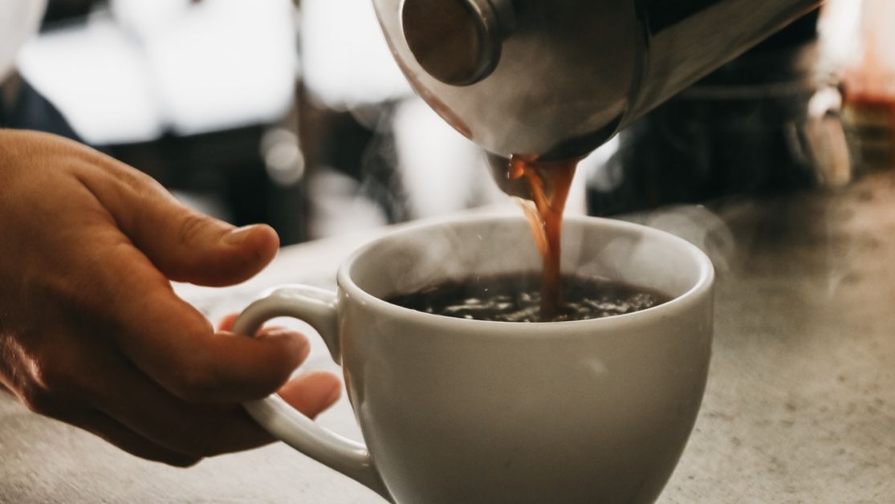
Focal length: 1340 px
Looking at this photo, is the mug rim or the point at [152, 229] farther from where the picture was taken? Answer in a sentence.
Of the mug rim and the point at [152, 229], the more distant from the viewpoint is the point at [152, 229].
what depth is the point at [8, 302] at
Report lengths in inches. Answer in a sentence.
Measured from the camera, the point at [8, 302] is 14.7 in away.
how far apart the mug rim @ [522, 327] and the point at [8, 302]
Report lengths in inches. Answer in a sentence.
The actual distance between the mug rim @ [522, 327] and the point at [8, 302] is close to 5.9 in.
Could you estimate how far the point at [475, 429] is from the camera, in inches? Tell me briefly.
The point at [475, 429] is at a depth of 12.8 in.
